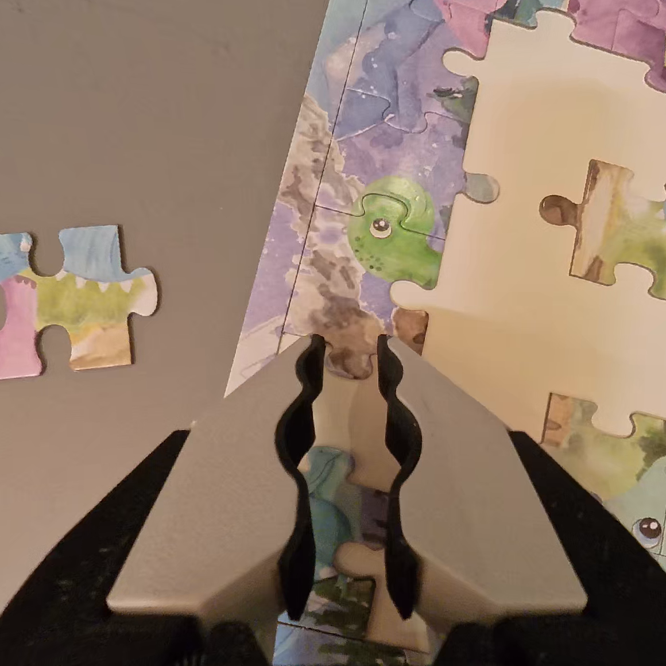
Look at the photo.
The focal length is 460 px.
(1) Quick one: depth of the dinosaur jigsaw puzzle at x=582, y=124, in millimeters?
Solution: Approx. 179 mm.
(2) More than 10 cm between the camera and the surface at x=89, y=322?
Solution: Yes.
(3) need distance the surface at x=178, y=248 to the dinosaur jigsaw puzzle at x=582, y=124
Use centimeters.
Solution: Approx. 15.4 cm.
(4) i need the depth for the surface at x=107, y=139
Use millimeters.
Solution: Approx. 170 mm.
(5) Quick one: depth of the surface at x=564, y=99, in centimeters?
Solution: Approx. 18.1 cm.
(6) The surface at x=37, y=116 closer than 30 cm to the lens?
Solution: Yes.
